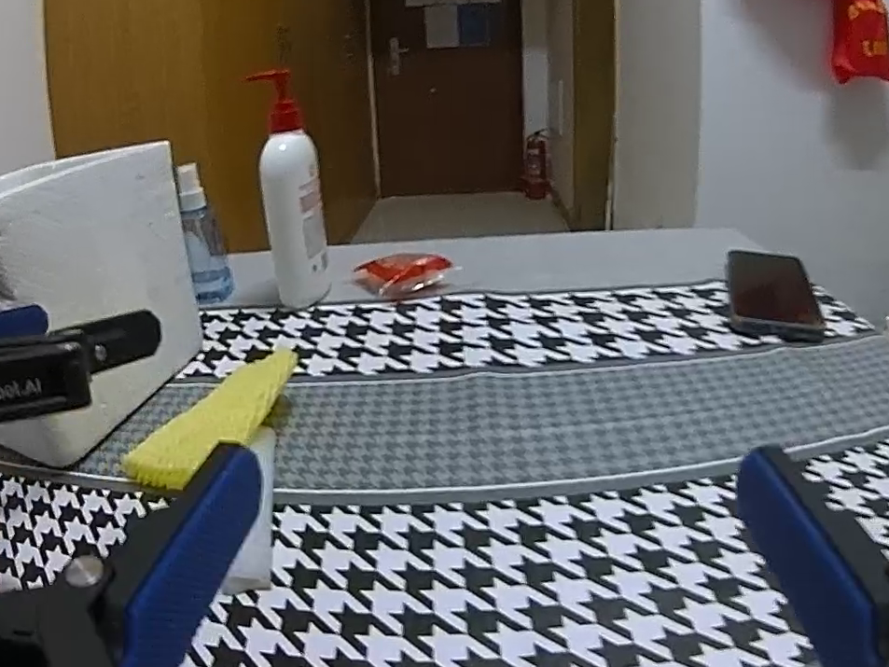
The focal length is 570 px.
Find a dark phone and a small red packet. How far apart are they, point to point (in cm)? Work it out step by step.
Dark phone: at (773, 298), depth ≈ 42.6 cm
Small red packet: at (400, 273), depth ≈ 47.7 cm
Gap in the image plane ≈ 30.6 cm
Depth gap = 47.7 − 42.6 = 5.1 cm
Distance = √(gap in the image plane² + depth gap²) = √(30.6² + 5.1²) = 31.0 cm
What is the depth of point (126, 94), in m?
1.300
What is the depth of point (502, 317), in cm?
44.2
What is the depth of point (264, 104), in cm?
176.9
